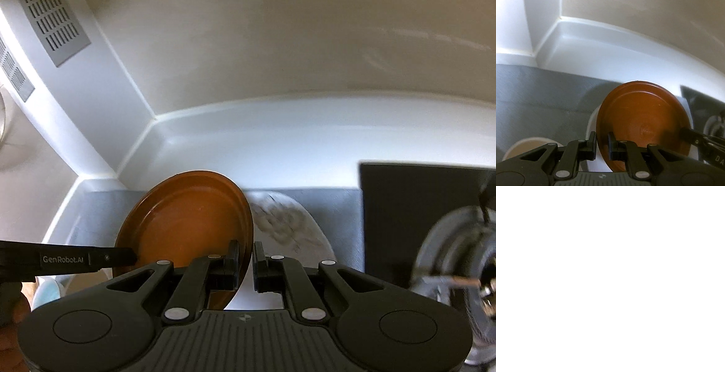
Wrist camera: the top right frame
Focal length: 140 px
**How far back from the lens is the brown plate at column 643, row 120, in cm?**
17.4 centimetres

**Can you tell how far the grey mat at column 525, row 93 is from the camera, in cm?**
21.6 centimetres

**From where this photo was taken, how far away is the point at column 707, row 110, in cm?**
31.6 centimetres

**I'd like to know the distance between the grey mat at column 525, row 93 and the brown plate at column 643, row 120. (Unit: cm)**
21.3 centimetres

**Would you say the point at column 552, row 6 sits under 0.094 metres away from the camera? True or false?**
false

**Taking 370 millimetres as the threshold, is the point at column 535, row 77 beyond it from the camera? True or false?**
false

